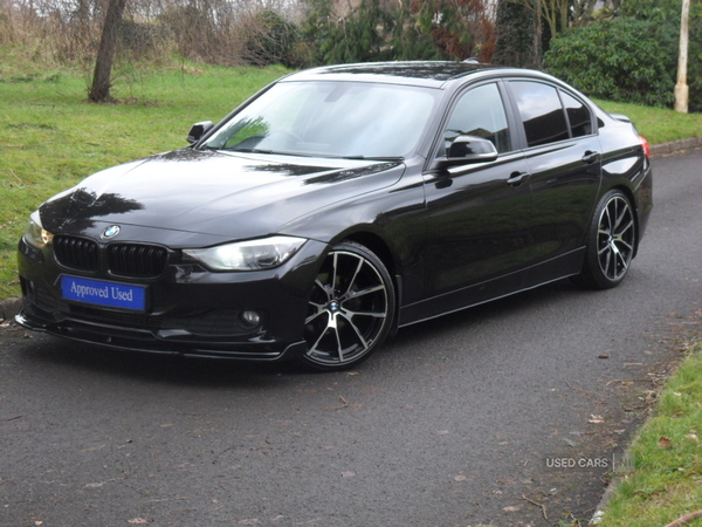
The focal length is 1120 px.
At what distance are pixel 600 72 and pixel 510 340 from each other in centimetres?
2133

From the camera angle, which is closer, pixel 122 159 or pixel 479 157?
pixel 479 157

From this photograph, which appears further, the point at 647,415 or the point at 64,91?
the point at 64,91

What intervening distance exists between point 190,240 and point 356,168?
1286 mm

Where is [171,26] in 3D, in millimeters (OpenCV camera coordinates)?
(-3203, -4226, 20016)

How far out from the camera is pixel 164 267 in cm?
564

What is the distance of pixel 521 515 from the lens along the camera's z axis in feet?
14.4

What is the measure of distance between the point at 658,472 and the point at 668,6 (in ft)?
86.0

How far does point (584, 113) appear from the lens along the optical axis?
8.51 m

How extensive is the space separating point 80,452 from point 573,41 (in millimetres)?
24317

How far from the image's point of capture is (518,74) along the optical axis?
7.93 m

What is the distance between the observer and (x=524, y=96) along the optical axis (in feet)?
25.7

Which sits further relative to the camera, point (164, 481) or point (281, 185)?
point (281, 185)

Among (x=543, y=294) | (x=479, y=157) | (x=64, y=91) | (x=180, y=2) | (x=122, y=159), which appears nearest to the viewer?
(x=479, y=157)

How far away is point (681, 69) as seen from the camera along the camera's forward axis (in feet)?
86.4

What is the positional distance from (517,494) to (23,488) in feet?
6.53

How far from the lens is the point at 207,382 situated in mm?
6000

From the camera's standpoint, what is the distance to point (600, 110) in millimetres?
8805

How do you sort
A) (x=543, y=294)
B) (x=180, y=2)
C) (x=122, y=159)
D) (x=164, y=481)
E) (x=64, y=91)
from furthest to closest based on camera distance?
1. (x=64, y=91)
2. (x=180, y=2)
3. (x=122, y=159)
4. (x=543, y=294)
5. (x=164, y=481)

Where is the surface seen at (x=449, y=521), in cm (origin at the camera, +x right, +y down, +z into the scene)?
(38, 99, 431)

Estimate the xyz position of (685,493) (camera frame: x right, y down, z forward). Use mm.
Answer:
(1256, 864, 4219)

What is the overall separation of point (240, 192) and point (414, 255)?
1122mm

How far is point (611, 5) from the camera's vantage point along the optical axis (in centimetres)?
3491
